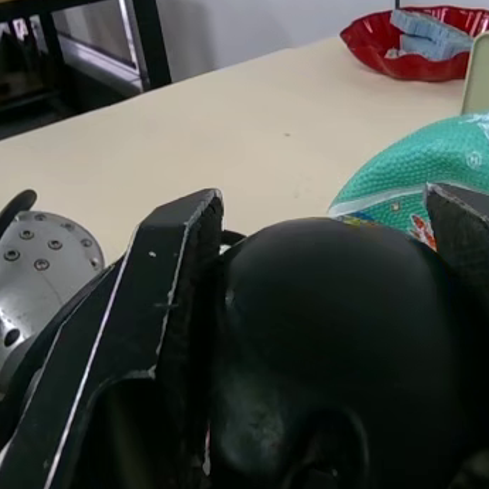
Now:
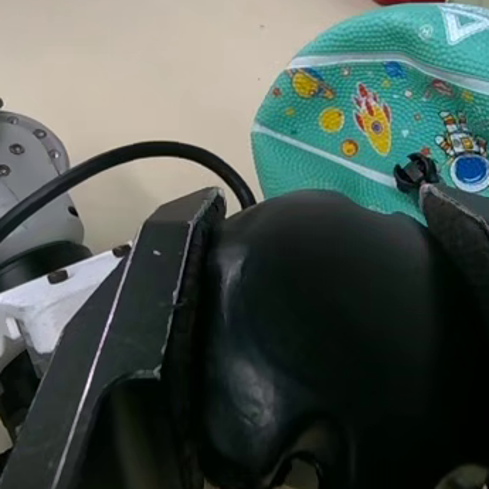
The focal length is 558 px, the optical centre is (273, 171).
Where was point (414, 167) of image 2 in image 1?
out of view
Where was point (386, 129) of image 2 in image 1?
hidden
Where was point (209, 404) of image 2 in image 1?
on the gripper
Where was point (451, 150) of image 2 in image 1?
out of view
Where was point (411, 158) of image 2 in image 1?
out of view
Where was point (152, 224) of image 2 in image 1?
on the gripper
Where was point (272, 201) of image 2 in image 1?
on the gripper
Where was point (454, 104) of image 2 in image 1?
out of view
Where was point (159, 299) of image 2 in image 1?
on the gripper
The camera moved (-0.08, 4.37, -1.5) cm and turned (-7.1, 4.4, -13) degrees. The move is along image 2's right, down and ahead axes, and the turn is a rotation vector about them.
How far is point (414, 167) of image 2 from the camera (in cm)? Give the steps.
Same point in image 1: out of view, so can't triangulate
Estimated depth ~ 24.3 cm
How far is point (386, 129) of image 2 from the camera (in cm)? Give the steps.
Same point in image 1: hidden, so can't triangulate
Estimated depth ~ 25.6 cm
